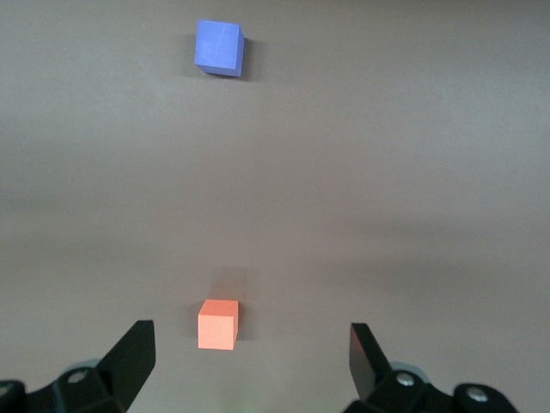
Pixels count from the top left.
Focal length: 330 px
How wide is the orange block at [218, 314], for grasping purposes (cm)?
I'd say 6.7 centimetres.
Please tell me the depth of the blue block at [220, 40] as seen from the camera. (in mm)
Depth: 468 millimetres.
